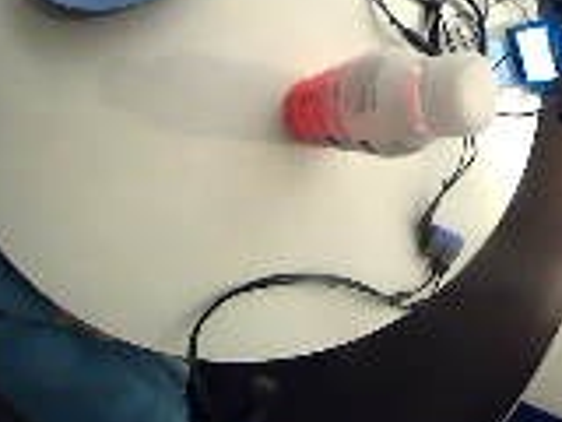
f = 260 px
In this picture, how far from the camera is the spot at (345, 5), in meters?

0.224 metres

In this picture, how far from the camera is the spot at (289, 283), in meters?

0.281 metres

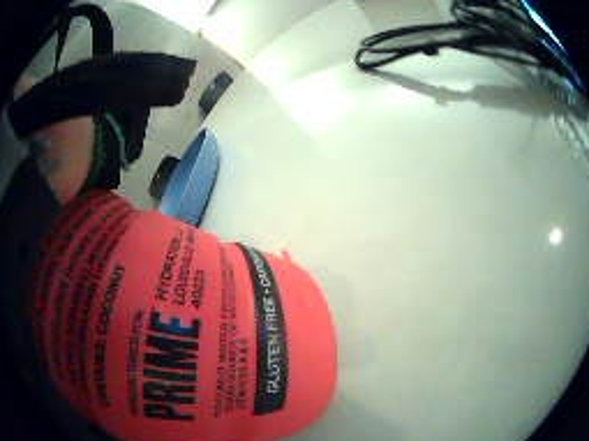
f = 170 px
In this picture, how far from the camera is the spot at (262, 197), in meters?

0.111 metres

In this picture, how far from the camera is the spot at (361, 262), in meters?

0.057 metres

